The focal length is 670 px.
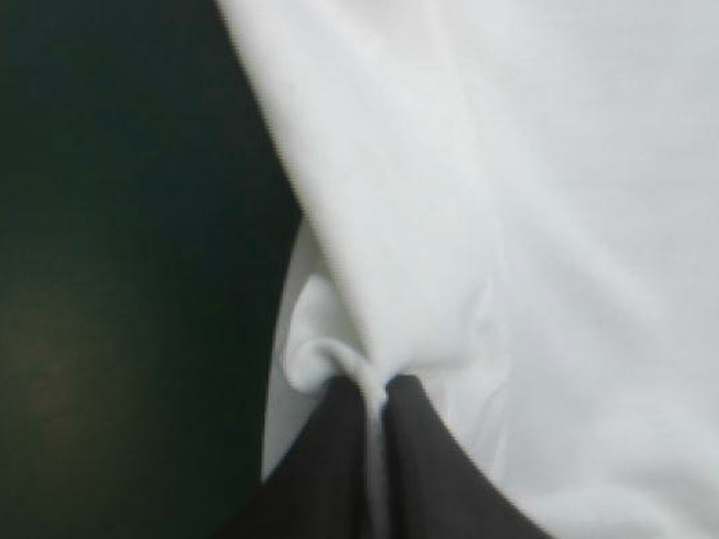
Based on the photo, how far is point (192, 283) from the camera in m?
0.180

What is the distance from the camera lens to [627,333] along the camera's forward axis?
18.3cm

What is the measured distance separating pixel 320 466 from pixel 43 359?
12.2 cm

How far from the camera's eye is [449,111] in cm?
16.7

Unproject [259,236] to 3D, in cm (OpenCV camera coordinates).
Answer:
(-2.7, -0.9, 17.9)

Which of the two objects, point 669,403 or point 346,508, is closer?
point 346,508

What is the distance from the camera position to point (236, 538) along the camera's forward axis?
0.233 feet

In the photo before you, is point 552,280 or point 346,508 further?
point 552,280

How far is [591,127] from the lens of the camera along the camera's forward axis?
0.580ft

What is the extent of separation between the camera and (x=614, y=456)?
0.183 metres

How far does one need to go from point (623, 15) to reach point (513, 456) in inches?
4.74

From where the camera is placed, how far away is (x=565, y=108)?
0.575ft

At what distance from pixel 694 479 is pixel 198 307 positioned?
143 mm

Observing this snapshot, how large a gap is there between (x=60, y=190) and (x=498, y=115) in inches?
4.51

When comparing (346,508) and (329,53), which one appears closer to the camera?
(346,508)

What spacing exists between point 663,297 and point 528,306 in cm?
3.9

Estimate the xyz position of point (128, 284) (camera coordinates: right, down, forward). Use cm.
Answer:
(-6.1, 0.4, 17.8)

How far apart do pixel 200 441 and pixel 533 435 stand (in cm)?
9.1

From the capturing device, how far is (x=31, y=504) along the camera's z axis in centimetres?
18.5

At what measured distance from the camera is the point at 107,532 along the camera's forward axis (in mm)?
188

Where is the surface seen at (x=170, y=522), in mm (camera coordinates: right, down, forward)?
(-52, 70, 189)
